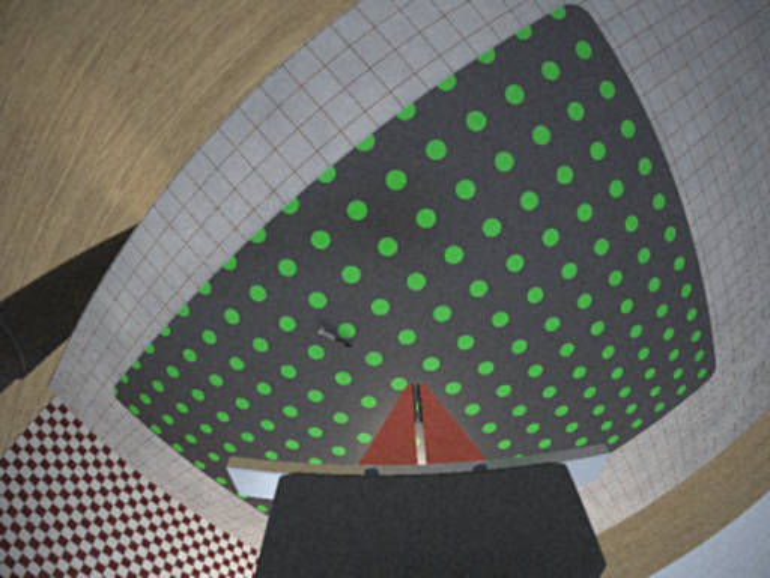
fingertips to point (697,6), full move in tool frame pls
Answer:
Right: 0.214 m, then up: 0.235 m, then forward: 0.089 m
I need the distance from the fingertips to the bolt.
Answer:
0.100 m
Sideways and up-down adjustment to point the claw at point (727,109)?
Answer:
Right: 0.249 m, then up: 0.161 m
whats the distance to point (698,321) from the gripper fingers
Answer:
0.281 m
